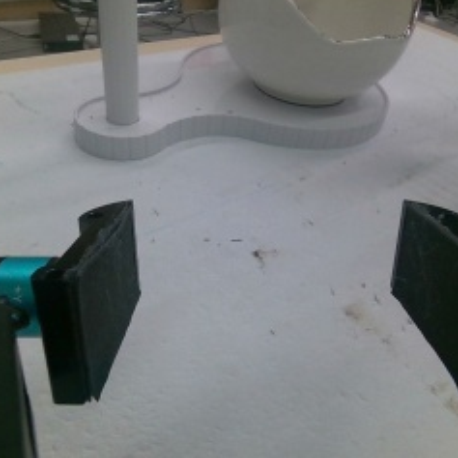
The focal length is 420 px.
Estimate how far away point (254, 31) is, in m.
0.268
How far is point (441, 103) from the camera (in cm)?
38.5
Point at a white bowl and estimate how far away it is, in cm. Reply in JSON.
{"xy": [315, 45], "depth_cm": 25.4}
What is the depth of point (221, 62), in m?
0.356
